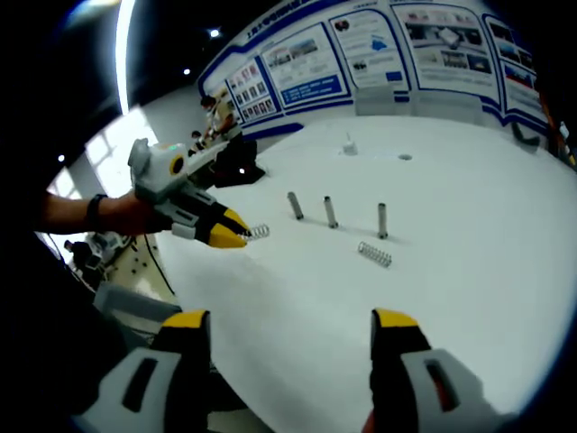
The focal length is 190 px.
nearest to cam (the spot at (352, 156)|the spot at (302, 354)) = spot at (302, 354)
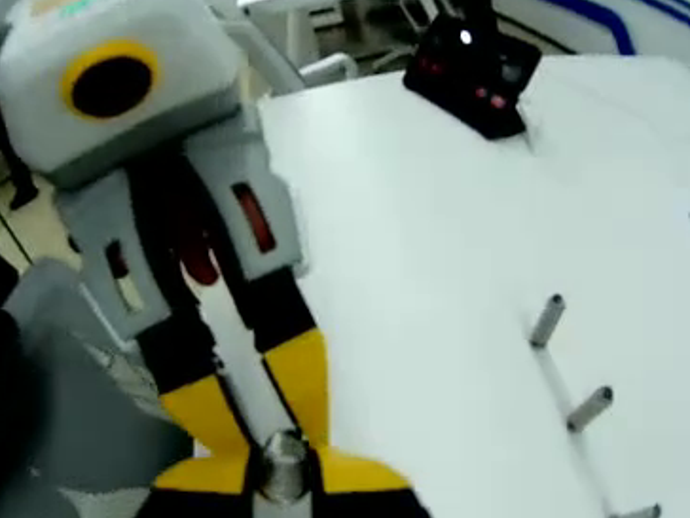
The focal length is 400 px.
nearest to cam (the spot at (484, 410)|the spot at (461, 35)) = spot at (484, 410)
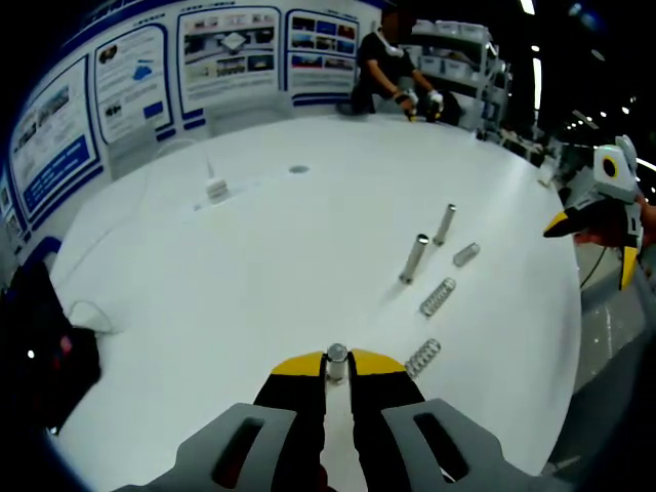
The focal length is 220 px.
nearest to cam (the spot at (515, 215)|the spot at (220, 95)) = spot at (515, 215)
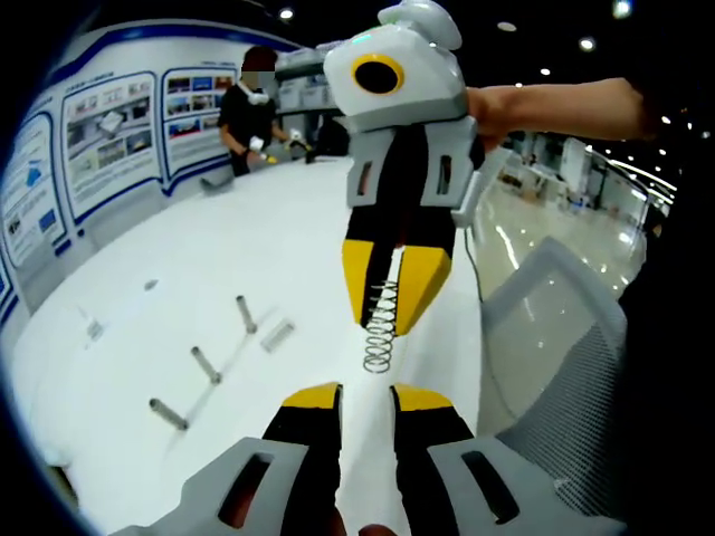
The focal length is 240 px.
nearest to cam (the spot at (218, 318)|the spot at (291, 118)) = spot at (218, 318)
